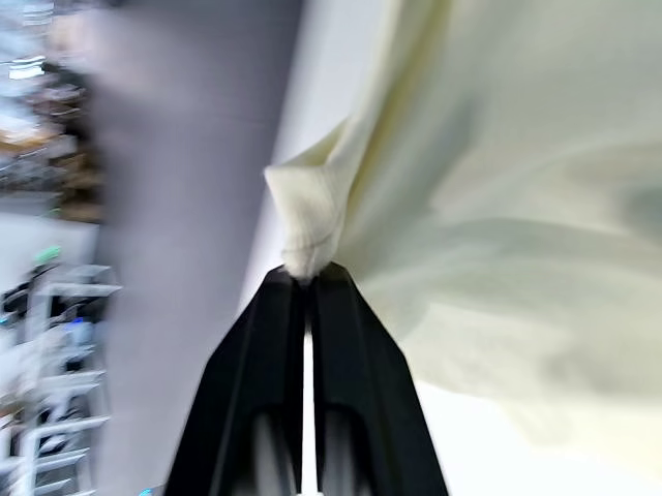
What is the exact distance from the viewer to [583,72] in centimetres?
15.0

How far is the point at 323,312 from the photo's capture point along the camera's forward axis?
2.61 inches

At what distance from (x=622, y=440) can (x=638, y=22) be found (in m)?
0.190

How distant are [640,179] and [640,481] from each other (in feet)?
0.432

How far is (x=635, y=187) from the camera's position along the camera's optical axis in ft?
0.457

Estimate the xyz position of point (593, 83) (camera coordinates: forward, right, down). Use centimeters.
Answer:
(14.8, 12.6, -8.6)

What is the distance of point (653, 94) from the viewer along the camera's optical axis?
0.445ft

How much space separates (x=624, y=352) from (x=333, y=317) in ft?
0.501

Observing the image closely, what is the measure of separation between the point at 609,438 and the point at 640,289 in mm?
68

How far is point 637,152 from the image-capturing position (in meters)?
0.138

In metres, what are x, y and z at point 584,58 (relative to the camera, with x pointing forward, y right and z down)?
(0.150, 0.123, -0.099)

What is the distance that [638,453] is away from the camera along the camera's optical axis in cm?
13.2

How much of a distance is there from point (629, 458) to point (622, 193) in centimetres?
11.7

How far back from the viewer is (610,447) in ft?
0.454

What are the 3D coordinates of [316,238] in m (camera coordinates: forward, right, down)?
(0.075, -0.003, -0.006)

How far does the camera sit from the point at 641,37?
0.138 metres

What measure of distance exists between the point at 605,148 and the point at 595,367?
102mm

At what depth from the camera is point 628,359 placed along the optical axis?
0.138 meters
